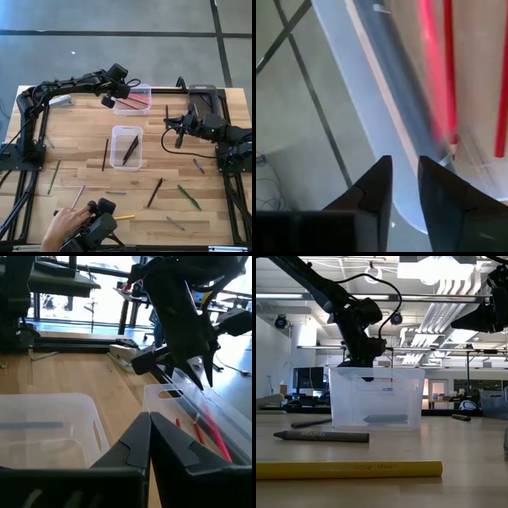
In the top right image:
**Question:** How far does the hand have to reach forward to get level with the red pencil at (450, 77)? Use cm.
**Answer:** Approximately 9.1 centimeters.

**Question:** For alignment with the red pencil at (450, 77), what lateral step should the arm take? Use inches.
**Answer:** 1.6 inches to the right, approximately.

